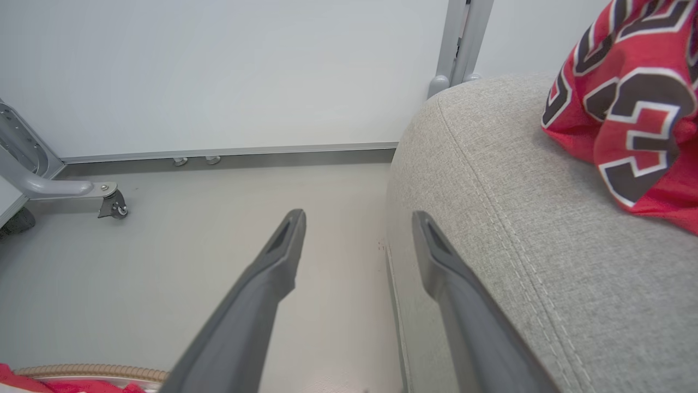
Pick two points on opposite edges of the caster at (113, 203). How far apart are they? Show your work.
Physical size: about 6.4 cm
Edges: (112, 217), (115, 190)
Apparent size = sqrt((115 - 112)^2 + (217 - 190)^2) = 27 px
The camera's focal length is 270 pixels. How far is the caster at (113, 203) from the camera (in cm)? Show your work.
Distance = focal length * physical size / apparent size = 270 * 6.4 / 27 = 64.0 cm
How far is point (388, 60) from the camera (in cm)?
53.6
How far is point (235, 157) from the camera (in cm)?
80.2
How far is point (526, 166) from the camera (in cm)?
18.9
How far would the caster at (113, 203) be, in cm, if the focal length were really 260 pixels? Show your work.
Distance = focal length * physical size / apparent size = 260 * 6.4 / 27 = 61.6 cm
